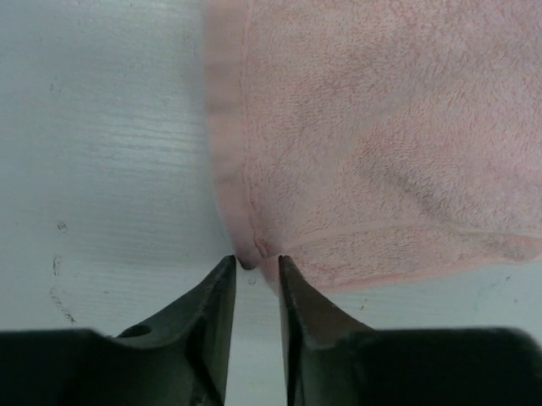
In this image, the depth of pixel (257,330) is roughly 18.7 cm.
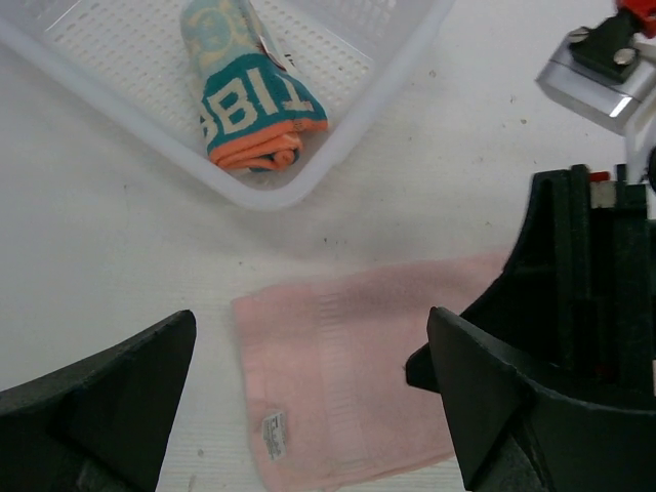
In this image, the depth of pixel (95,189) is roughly 34.9 cm.
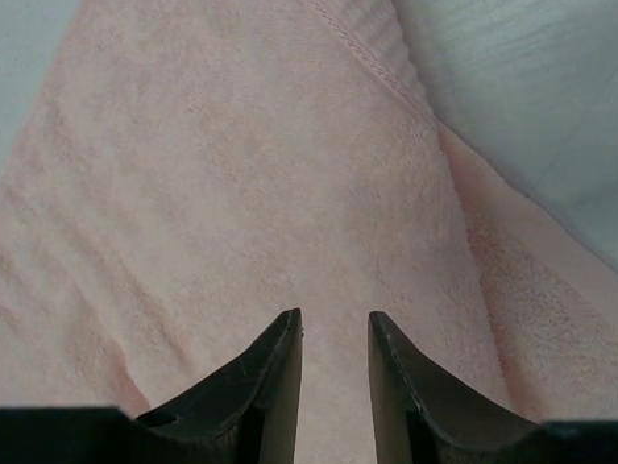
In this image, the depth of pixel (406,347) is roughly 10.8 cm.
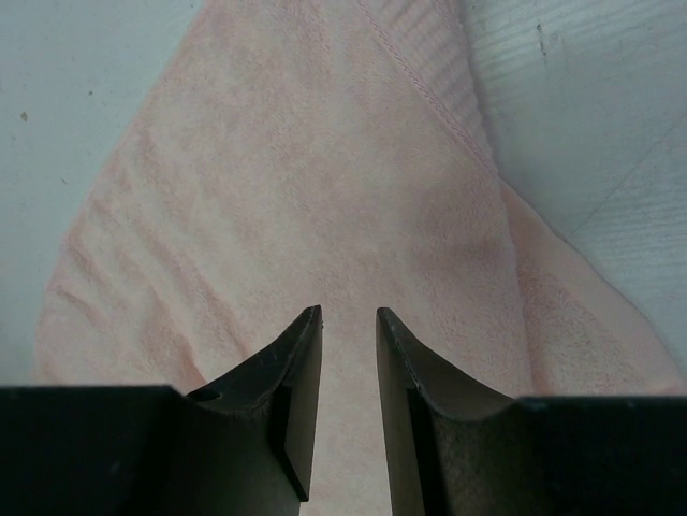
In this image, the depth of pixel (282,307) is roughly 24.5 cm.
